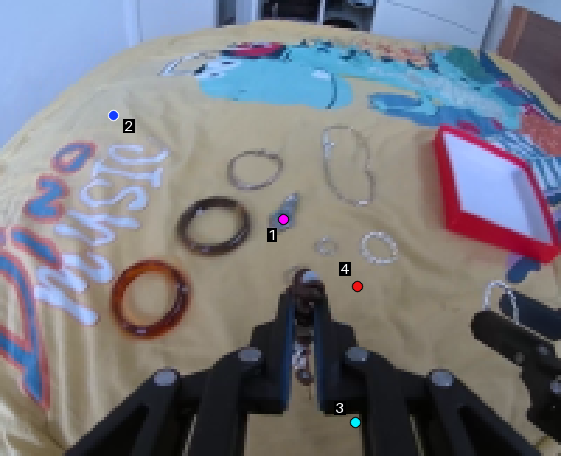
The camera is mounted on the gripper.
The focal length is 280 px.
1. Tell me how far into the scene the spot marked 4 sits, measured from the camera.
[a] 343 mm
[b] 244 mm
[b]
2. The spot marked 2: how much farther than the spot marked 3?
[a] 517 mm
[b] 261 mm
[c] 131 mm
[b]
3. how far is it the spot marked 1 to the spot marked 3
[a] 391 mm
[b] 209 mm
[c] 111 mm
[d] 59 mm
[b]
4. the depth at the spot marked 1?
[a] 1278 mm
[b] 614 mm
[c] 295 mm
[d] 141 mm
[c]
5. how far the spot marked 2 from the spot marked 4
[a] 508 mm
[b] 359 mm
[a]
